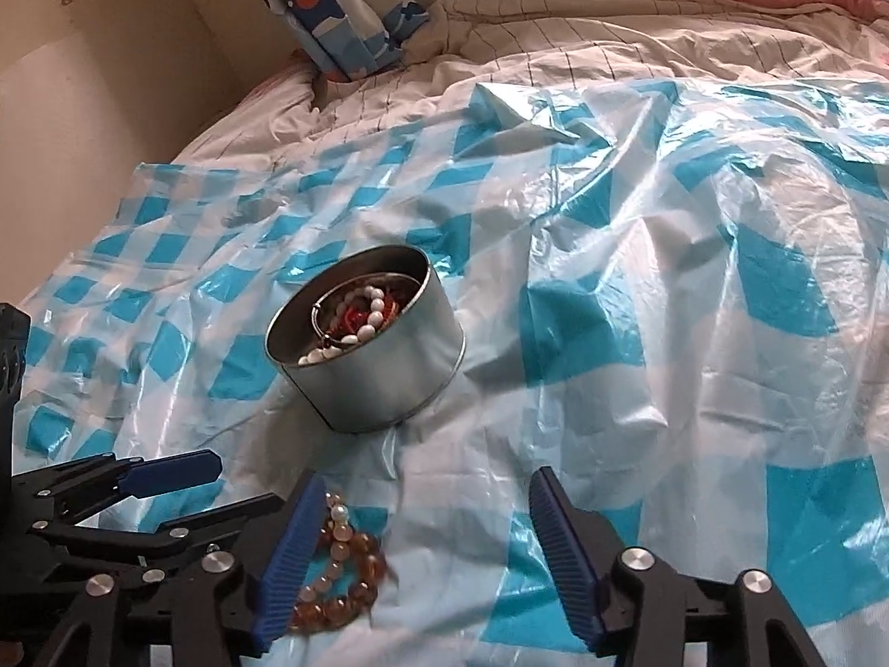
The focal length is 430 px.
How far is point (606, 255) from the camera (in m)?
0.199
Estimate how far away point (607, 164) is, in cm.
25.1
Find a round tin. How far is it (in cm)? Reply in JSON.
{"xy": [385, 379], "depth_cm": 19.4}
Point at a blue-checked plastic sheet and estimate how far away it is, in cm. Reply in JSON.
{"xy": [711, 295], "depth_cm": 14.3}
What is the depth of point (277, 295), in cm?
31.5
